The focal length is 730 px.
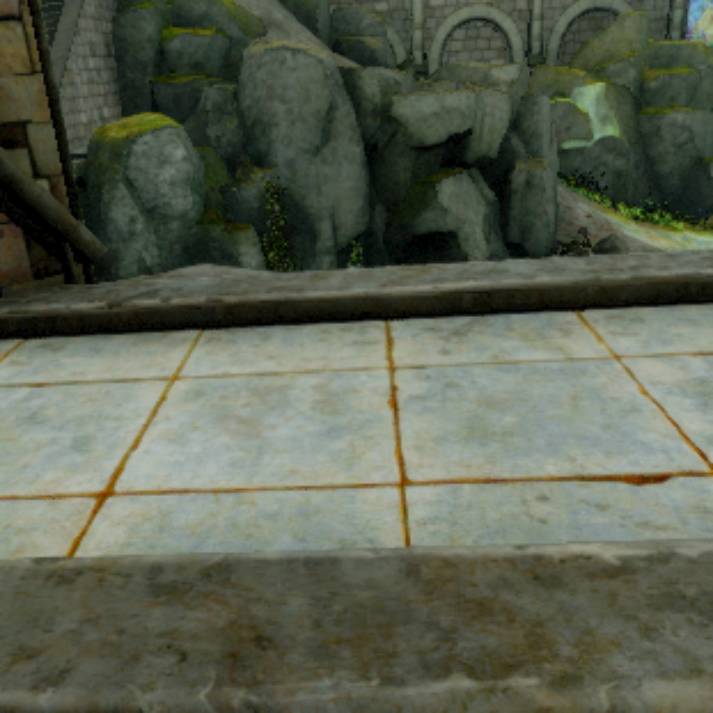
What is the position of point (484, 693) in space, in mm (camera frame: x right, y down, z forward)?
(310, 825, 1782)

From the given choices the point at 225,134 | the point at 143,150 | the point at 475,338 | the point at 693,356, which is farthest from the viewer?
the point at 225,134

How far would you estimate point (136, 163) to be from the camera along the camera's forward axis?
1633 centimetres

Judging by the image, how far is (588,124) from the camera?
28571mm

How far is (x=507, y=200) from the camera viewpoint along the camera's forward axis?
22.6m

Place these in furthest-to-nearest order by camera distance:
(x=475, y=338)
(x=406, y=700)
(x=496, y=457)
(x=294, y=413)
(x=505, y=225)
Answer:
(x=505, y=225) > (x=475, y=338) > (x=294, y=413) > (x=496, y=457) > (x=406, y=700)

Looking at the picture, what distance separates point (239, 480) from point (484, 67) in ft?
69.0

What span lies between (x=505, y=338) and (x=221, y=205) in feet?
47.8

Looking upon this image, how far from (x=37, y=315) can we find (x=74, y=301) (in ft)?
0.89

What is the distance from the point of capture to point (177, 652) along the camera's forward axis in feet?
6.38

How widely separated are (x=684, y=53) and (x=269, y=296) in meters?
30.3

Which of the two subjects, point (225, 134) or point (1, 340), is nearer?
point (1, 340)

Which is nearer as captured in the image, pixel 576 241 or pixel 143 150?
pixel 143 150

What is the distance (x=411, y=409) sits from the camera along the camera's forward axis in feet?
12.5

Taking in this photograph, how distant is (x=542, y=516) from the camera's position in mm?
2863

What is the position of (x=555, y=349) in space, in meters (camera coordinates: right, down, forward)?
(1.19, -0.03, 4.48)

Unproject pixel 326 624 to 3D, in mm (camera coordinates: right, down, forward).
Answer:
(-87, 751, 2023)

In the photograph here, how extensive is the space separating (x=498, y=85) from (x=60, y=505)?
21058mm

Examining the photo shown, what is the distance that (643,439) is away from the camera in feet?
11.2

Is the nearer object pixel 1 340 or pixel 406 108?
pixel 1 340

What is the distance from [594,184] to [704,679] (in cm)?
2924

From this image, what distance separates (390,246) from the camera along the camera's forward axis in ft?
66.6

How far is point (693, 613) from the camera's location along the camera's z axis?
201 centimetres
